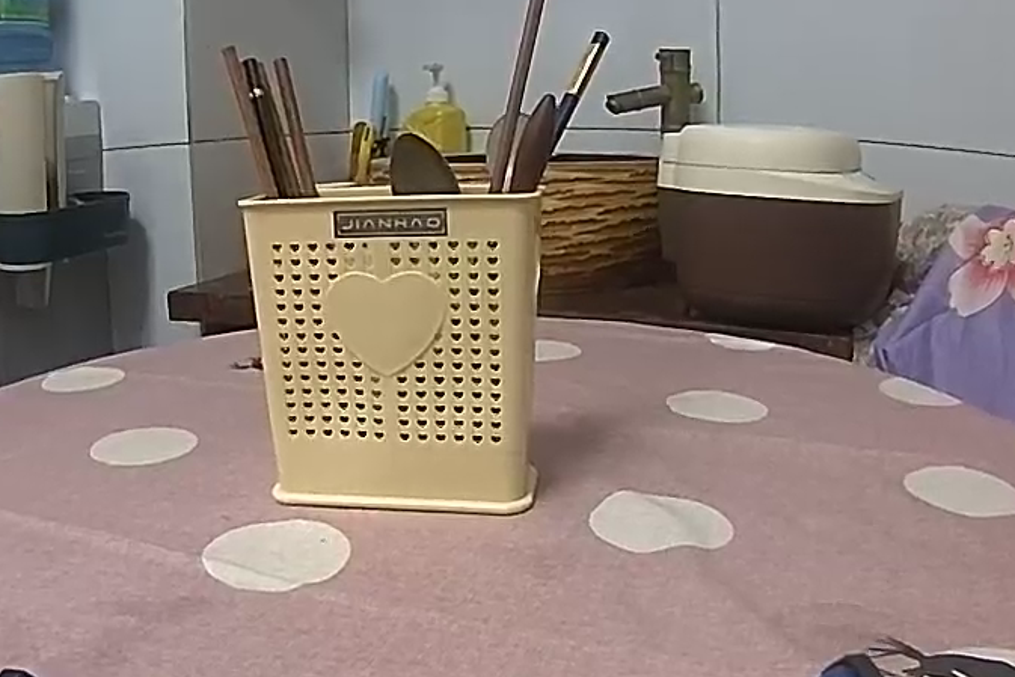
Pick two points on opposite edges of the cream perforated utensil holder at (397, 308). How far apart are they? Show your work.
Physical size ≈ 13.1 cm
Opposite edges: (261, 347), (532, 353)
Size in the image = √((532 − 261)² + (353 − 347)²) = 271 px
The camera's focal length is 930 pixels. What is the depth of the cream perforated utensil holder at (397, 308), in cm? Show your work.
Distance from the camera = focal length × physical size / size in the image = 930 × 13.1 / 271 = 45.0 cm
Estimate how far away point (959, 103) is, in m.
1.07
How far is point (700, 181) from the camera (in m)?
0.80
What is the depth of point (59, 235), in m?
1.02
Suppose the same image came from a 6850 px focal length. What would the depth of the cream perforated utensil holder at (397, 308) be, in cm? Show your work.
Distance from the camera = focal length × physical size / size in the image = 6850 × 13.1 / 271 = 331.1 cm
